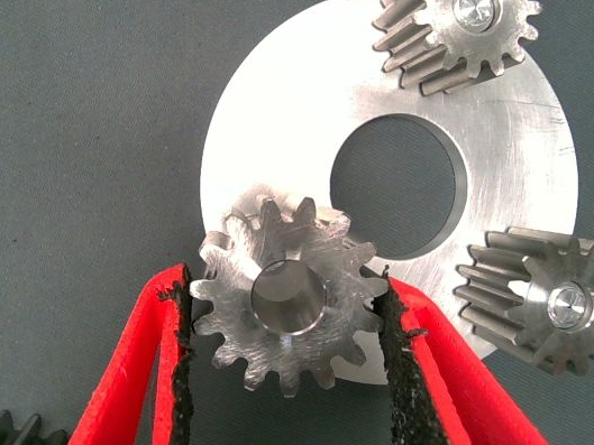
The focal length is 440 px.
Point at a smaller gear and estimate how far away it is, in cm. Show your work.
Location: (286, 305)
Edges: (273, 370), (305, 200)
Apparent span = sqrt((305 - 273)^2 + (370 - 200)^2) = 173 px
Physical span ≈ 3.5 cm
Depth = focal length * physical span / apparent span = 440 * 3.5 / 173 = 8.9 cm
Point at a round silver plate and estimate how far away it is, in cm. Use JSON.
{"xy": [267, 130], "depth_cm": 14.8}
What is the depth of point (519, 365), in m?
0.17
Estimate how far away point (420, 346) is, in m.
0.07
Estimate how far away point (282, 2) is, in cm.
15.6
